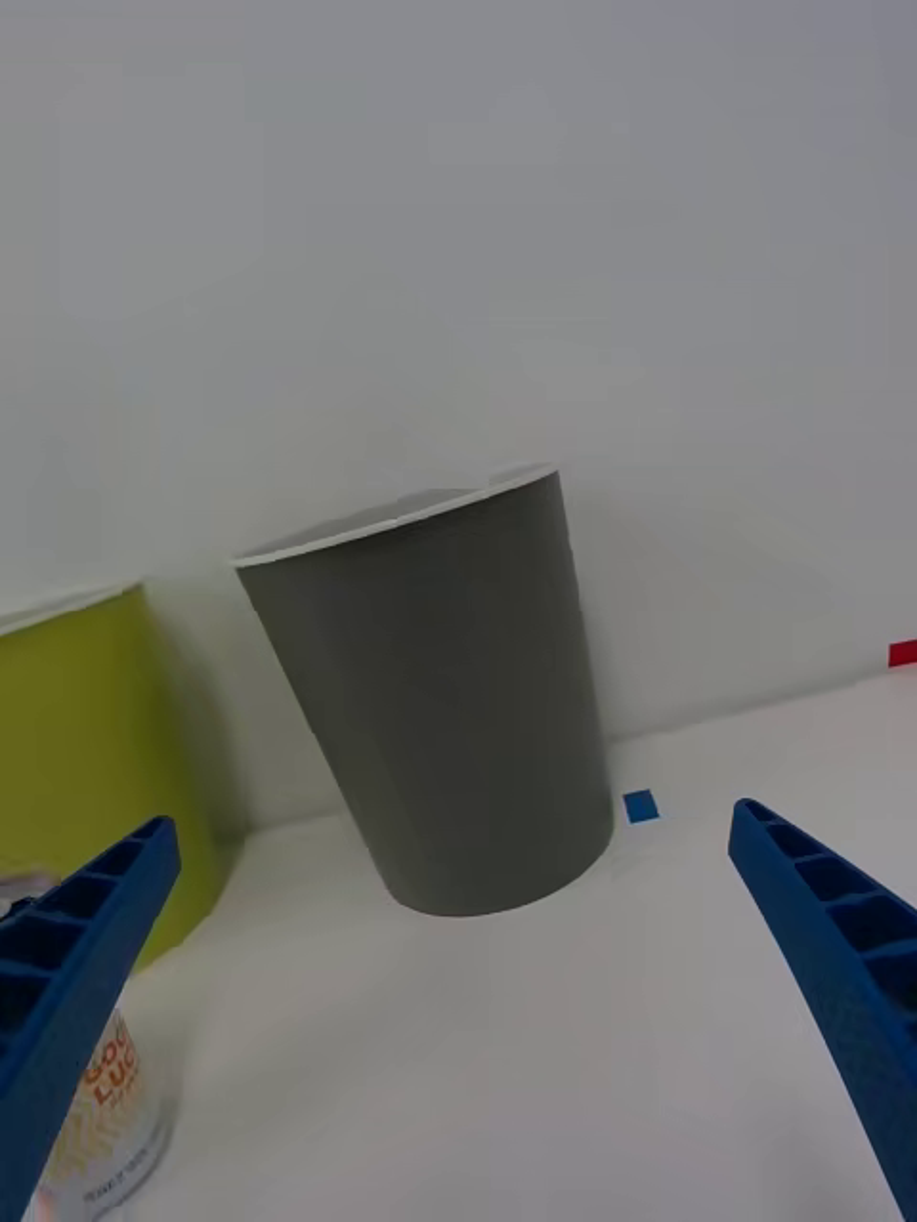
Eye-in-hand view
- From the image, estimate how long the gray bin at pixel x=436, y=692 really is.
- 0.287 m.
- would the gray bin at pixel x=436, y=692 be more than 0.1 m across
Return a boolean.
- True
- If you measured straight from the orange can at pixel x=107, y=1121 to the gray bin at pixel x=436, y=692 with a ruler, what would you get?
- 0.227 m.
